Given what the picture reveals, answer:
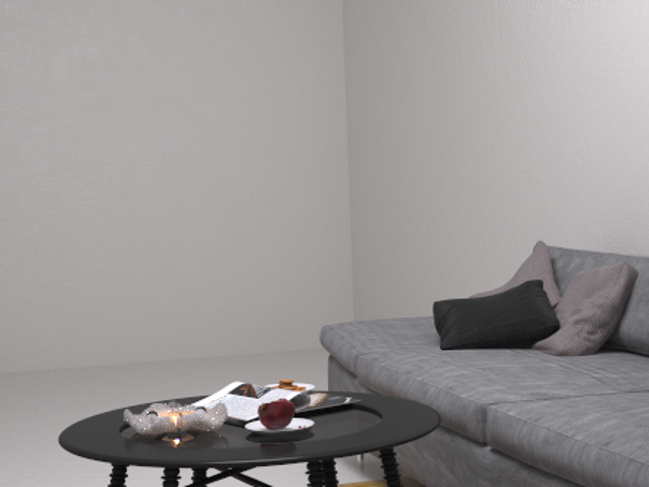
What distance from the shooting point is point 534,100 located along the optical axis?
5.69m

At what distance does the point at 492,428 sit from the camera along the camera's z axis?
3414mm

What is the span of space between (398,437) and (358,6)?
534 cm

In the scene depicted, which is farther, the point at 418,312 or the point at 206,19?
the point at 206,19

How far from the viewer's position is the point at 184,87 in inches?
316

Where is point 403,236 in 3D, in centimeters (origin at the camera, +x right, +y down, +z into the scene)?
(45, -4, 740)

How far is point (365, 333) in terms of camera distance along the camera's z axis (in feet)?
15.7

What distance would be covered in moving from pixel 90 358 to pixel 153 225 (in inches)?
34.5

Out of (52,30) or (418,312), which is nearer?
(418,312)

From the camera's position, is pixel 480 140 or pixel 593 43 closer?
pixel 593 43

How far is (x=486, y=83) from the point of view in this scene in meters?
6.19

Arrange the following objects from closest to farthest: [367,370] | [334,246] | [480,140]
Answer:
[367,370], [480,140], [334,246]

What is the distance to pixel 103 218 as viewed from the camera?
26.0 ft

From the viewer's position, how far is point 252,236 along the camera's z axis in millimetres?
8183

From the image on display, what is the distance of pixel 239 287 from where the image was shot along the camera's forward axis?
8166 millimetres

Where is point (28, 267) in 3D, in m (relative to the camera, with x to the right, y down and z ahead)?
(-1.75, 0.13, 7.80)

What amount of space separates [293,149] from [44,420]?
109 inches

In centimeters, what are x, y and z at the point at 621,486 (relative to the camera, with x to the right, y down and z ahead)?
(63, 51, 275)

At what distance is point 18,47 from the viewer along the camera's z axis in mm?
7737

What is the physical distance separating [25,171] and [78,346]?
3.58 ft

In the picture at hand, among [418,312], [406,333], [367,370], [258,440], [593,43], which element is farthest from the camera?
[418,312]

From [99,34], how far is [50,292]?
1.57m

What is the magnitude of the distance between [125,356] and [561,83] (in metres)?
3.63
